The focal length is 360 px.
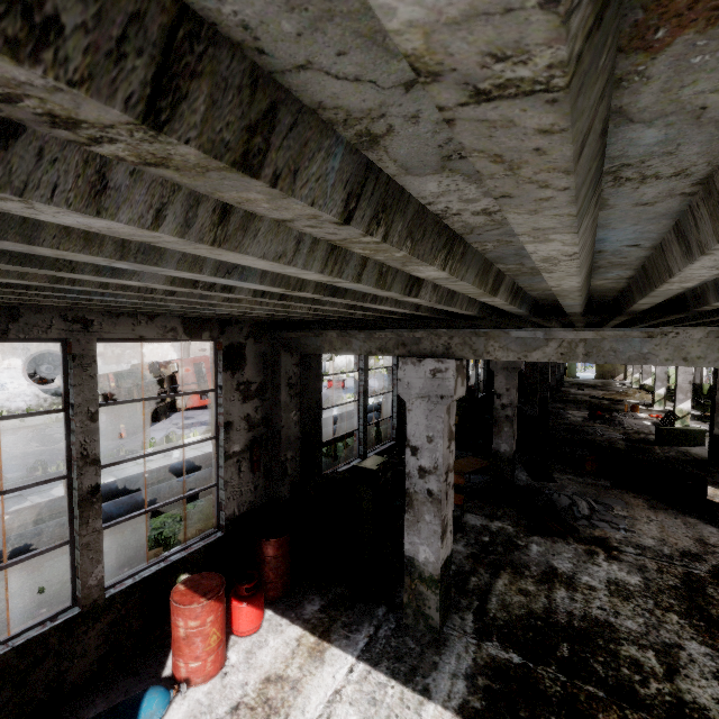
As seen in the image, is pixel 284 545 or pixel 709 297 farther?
pixel 284 545

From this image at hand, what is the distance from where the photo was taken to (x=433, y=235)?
4.62 ft

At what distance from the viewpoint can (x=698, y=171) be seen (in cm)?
100

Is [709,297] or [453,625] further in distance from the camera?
[453,625]

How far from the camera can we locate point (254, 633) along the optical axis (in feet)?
16.8

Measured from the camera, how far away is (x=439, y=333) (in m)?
4.82

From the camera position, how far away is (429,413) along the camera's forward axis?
16.4ft

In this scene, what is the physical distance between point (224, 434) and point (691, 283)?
18.9ft

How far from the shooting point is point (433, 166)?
3.23 ft

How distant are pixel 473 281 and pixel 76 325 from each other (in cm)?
433

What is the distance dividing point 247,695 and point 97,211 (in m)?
5.49

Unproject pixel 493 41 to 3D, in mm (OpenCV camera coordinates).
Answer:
(138, -328, 370)

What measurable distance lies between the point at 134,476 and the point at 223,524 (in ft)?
10.7

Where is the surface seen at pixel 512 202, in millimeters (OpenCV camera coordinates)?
(343, -351, 805)

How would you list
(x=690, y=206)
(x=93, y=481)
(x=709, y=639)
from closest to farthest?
(x=690, y=206) → (x=93, y=481) → (x=709, y=639)

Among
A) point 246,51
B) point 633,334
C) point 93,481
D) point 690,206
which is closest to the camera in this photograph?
point 246,51

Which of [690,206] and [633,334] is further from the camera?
[633,334]

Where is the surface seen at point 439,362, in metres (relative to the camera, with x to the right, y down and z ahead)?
(1.09, 0.04, 4.88)

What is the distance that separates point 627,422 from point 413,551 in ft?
57.8

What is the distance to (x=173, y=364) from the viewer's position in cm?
2045

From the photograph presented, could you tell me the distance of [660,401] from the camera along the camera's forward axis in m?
22.4

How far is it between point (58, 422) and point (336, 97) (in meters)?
23.2

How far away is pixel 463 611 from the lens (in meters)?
5.56
